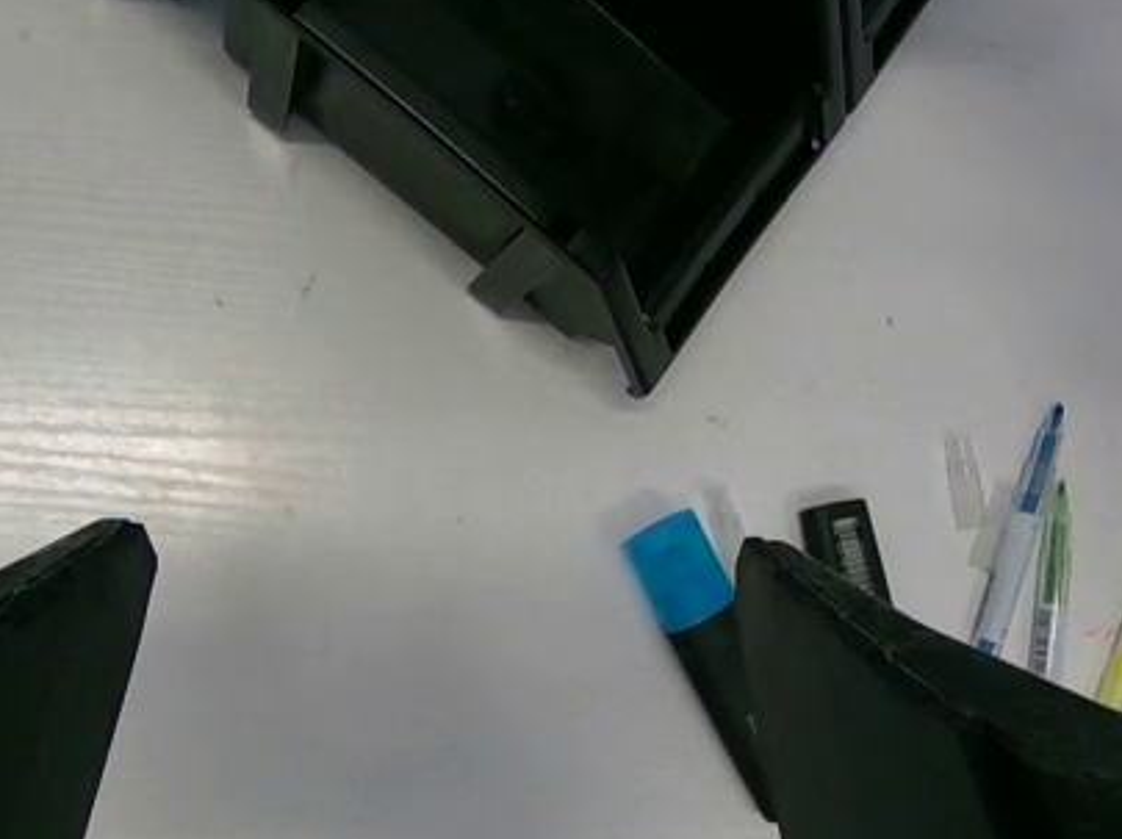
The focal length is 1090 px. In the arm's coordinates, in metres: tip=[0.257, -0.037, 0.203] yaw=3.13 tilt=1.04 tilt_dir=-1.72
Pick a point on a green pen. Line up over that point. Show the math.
Green pen: pixel (1054, 560)
Going straight down, the gripper lands at: (312, 572)
Offset right in the picture ≈ 0.267 m
Offset up in the picture ≈ 0.008 m
Picture right, in the arm's axes = (cos(yaw), sin(yaw)) = (cos(3.13), sin(3.13)) = (-1.000, 0.012)
Picture up, in the arm's axes = (-sin(yaw), cos(yaw)) = (-0.012, -1.000)
Move = offset right × picture right + offset up × picture up = 0.267 × (-1.000, 0.012) + 0.008 × (-0.012, -1.000) = (-0.267, -0.005) m
Target = tip + move = (0.257, -0.037) + (-0.267, -0.005) = (-0.010, -0.042) m
Distance to move = √((-0.267)² + (-0.005)²) = 0.267 m
Lined up already (within 0.02 m)? 0.267 ≥ 0.02, so no
